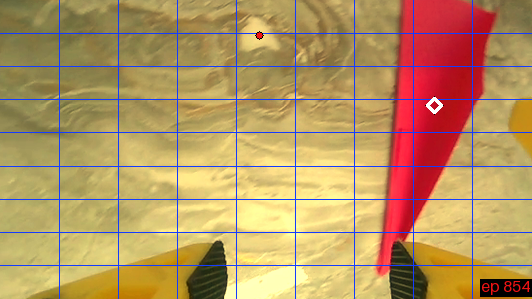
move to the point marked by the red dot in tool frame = 26mm to the left, 26mm up and 127mm forward
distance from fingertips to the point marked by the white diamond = 202mm
